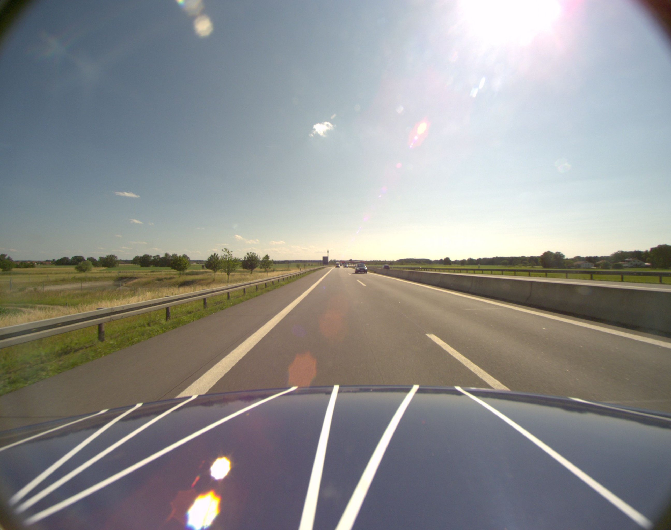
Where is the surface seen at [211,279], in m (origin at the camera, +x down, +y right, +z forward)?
(2.40, -25.86, 48.64)

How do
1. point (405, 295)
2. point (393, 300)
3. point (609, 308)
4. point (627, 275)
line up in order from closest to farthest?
point (609, 308)
point (393, 300)
point (405, 295)
point (627, 275)

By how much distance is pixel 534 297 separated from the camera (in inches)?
305

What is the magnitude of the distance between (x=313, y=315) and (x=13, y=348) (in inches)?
234

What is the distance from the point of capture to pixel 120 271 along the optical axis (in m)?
68.7

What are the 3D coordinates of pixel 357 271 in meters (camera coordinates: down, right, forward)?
(0.69, 3.79, 42.45)

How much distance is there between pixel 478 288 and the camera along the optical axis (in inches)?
429

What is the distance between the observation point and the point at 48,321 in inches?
346

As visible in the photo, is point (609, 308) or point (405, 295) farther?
point (405, 295)

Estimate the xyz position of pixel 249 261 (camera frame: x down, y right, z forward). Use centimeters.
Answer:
(-162, -2374, 6392)

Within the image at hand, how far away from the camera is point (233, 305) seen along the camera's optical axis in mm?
9843

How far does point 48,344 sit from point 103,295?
3390 centimetres

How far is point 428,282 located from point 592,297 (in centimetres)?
1080

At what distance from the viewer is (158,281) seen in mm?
49124

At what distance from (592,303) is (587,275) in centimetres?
1852

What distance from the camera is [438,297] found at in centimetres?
1094

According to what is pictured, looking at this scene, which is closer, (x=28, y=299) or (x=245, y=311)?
(x=245, y=311)

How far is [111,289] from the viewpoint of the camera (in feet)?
99.1

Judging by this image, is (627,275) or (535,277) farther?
(535,277)

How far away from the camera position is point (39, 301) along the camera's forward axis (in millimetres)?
27493

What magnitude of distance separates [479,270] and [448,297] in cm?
2677

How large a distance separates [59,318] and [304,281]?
16087 mm

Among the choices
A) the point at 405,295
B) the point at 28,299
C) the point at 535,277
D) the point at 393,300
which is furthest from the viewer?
the point at 28,299
